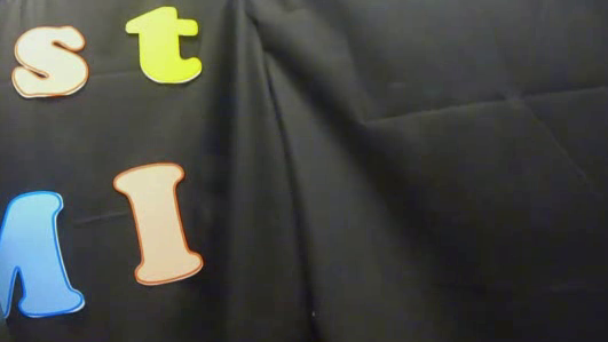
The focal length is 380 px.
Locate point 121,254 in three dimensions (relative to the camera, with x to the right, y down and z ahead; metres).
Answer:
(-0.405, 0.213, 0.729)

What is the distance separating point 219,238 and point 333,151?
365 mm

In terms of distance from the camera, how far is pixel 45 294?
59.0cm

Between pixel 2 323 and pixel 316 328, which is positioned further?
pixel 316 328

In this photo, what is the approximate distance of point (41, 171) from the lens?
0.658 meters

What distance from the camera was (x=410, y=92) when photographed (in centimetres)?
71.5

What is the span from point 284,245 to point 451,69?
1.888 ft

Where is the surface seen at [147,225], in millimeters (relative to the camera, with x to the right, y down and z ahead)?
(-356, 141, 773)

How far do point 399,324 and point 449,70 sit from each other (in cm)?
58.4

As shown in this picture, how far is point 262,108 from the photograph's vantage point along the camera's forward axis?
93.3 cm

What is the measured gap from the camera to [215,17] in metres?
1.023

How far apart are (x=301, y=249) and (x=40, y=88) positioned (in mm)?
770

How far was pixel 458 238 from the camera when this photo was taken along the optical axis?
0.650 m

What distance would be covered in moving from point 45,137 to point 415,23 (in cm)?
86.9

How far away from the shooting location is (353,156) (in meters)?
0.797

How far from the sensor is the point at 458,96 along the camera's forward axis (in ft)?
2.142

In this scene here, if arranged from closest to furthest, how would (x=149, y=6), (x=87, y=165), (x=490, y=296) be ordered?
(x=490, y=296) < (x=87, y=165) < (x=149, y=6)

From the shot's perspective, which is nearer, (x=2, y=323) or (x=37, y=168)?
(x=2, y=323)

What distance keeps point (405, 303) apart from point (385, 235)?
0.168m

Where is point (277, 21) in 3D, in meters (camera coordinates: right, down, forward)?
(-0.047, -0.471, 0.943)

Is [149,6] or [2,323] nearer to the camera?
[2,323]

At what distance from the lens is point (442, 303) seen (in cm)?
66.2

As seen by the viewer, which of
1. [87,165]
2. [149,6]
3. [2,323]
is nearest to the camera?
[2,323]
